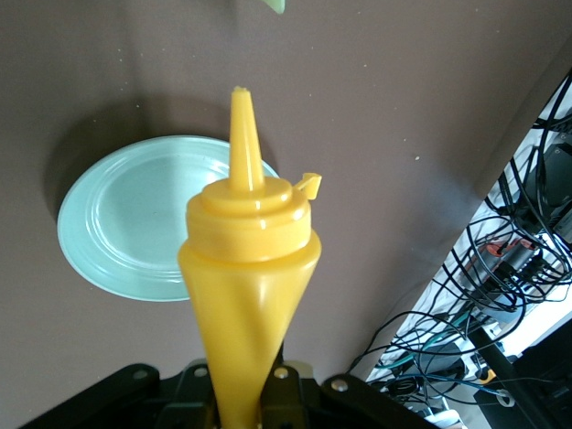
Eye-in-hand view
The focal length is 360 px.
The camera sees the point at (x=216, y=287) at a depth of 0.095 m.
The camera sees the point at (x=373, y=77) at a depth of 0.306 m.
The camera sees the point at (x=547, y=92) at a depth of 0.389 m.
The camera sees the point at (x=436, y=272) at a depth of 0.597 m.
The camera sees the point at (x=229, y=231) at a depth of 0.093 m.
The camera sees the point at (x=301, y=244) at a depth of 0.102 m.
